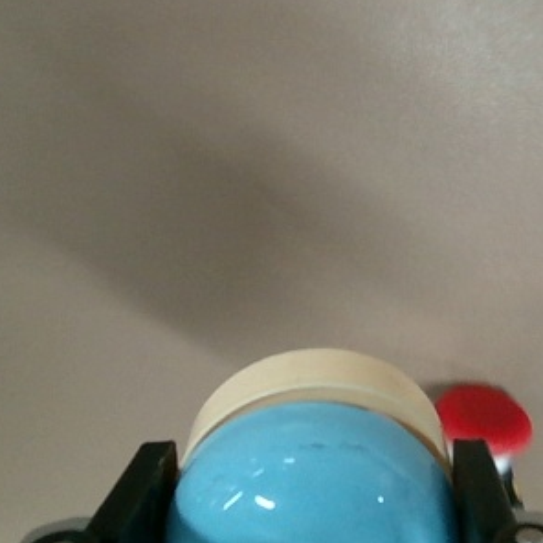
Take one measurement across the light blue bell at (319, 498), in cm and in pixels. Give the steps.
True size ≈ 5.3 cm
Endpoints: (173, 498), (452, 498)
Size in pixels = 452 - 173 = 279 px
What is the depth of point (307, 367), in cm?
14.5
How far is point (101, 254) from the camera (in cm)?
26.1
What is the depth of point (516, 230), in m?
0.265
